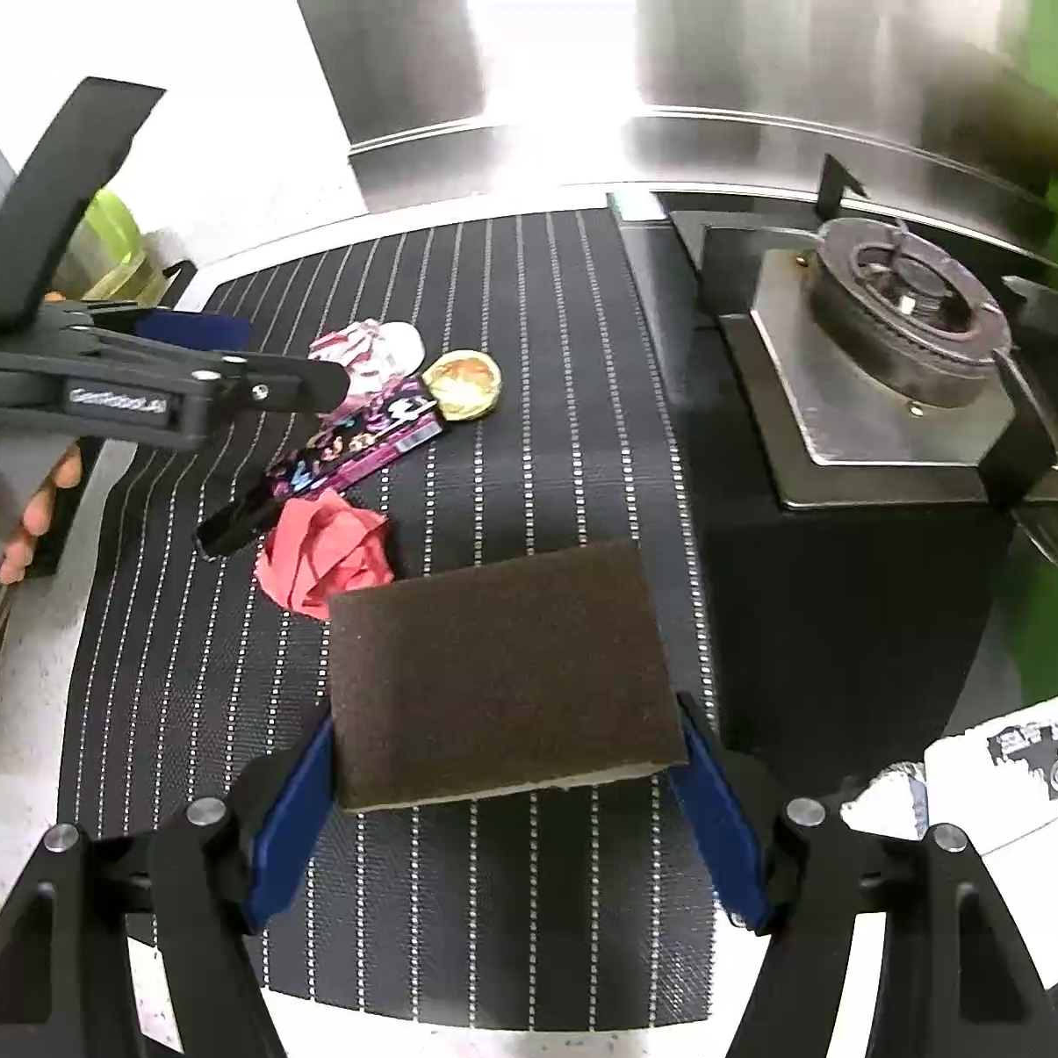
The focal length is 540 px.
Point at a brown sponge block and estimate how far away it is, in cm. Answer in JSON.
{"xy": [502, 668], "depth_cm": 10.5}
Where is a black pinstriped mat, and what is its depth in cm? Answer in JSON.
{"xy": [169, 668], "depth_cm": 20.9}
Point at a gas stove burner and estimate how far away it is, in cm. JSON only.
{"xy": [906, 317], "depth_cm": 17.7}
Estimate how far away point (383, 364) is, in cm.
22.2
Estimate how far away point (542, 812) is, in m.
0.165
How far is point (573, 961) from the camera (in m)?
0.142
